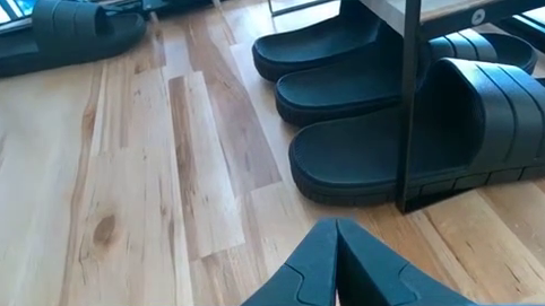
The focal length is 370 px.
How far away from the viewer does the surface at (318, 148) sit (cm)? 30.4
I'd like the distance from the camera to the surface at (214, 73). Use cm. 46.8
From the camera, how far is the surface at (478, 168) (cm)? 25.5
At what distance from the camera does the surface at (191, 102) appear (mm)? 429
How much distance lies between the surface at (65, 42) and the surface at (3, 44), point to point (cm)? 13.4
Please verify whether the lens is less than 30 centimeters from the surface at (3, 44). No.
